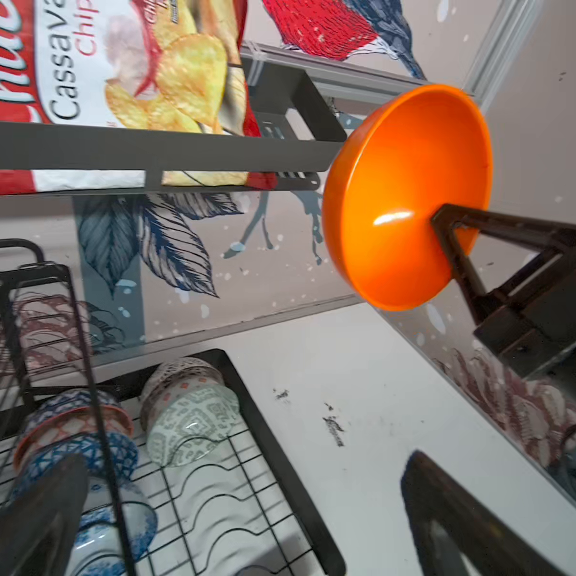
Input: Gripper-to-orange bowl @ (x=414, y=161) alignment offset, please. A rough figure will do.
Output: 11 cm to the right and 6 cm up
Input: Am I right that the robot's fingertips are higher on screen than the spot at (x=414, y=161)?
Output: no
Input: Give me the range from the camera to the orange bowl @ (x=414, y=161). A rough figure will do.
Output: 21 cm
